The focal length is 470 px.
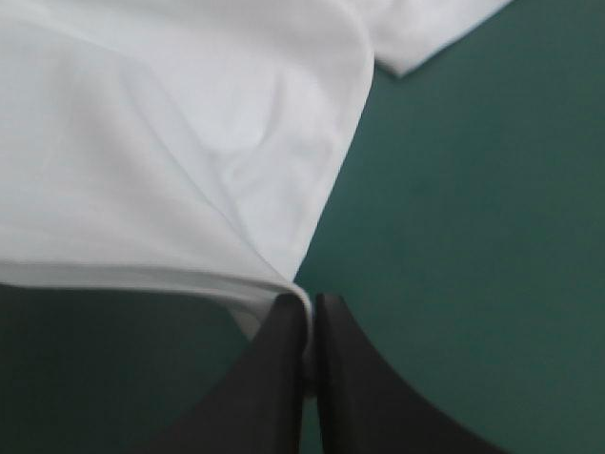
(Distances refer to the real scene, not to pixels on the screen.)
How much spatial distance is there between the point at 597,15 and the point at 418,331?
0.751 ft

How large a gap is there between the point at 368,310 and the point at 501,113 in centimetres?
14.4

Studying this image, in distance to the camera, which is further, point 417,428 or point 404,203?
point 404,203

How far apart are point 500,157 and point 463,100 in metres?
0.041

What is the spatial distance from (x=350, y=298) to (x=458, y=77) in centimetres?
15.0

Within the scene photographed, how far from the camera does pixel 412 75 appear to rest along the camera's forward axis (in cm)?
28.7

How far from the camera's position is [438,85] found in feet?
0.943

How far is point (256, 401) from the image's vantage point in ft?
0.244

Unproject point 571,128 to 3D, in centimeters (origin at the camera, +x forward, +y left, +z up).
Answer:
(28.1, -16.0, 5.9)

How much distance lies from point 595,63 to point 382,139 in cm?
14.0

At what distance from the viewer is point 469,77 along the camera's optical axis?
11.34 inches

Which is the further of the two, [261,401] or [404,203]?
[404,203]

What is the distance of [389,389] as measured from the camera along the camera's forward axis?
78 millimetres

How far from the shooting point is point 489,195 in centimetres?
28.1

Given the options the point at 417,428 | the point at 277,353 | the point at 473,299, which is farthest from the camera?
the point at 473,299

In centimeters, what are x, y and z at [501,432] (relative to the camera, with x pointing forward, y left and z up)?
(27.7, -11.3, -11.7)

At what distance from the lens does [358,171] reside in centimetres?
28.1

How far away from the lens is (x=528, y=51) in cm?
28.9

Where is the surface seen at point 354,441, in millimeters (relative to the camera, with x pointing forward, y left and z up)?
(64, -7, -28)

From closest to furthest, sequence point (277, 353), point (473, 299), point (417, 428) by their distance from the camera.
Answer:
point (417, 428) → point (277, 353) → point (473, 299)

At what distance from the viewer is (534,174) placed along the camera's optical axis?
0.920ft

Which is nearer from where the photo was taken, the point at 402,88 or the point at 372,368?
the point at 372,368
